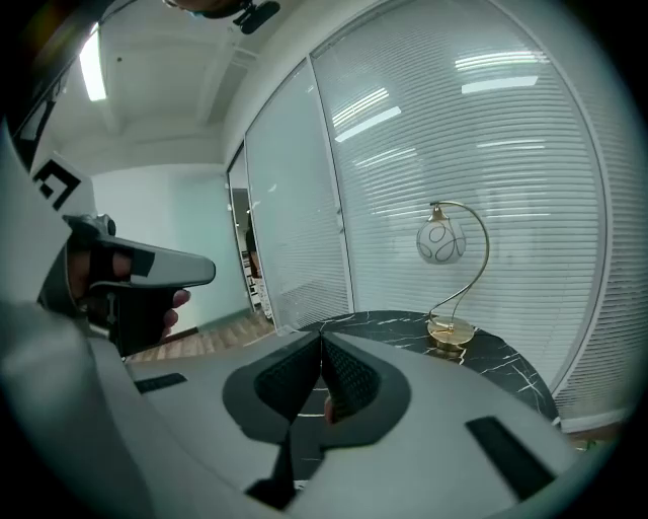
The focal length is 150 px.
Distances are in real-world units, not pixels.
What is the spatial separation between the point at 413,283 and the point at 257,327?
6.842 feet

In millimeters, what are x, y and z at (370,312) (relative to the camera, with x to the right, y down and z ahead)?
(204, 247, 638)

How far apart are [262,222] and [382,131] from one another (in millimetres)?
1201

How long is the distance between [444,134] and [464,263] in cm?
45.0

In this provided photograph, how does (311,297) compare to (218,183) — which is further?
(218,183)

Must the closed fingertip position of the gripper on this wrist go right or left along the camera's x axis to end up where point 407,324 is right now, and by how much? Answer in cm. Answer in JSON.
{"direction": "right", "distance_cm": 31.4}

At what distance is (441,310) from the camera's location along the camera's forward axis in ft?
1.620

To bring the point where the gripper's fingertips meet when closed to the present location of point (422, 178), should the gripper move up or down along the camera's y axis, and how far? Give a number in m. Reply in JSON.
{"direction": "up", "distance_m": 0.332}

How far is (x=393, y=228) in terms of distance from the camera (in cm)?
57.9

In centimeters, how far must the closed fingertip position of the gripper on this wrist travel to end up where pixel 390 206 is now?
59.2

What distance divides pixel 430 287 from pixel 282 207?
103.0cm

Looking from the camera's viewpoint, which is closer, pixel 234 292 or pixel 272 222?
pixel 272 222

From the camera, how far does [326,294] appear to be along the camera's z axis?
0.942 meters

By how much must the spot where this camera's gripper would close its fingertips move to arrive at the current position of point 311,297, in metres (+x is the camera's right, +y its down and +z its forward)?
(-0.083, 0.237, 0.958)

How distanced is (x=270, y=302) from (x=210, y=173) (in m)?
2.184

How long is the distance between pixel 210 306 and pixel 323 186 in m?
2.335

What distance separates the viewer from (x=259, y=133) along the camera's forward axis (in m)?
1.143

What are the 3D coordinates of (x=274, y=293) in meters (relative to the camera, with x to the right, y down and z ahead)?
(-0.499, 0.373, 1.492)

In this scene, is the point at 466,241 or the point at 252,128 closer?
the point at 466,241

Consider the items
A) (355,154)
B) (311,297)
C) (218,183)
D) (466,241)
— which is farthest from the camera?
(218,183)

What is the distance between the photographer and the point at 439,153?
0.388 metres

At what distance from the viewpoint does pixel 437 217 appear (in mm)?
332

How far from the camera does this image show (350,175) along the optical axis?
65.5 cm

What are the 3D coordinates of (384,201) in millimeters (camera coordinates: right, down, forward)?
(246, -227, 579)

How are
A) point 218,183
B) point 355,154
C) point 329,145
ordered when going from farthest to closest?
1. point 218,183
2. point 329,145
3. point 355,154

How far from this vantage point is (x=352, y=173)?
64.5 cm

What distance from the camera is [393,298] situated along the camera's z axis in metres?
0.641
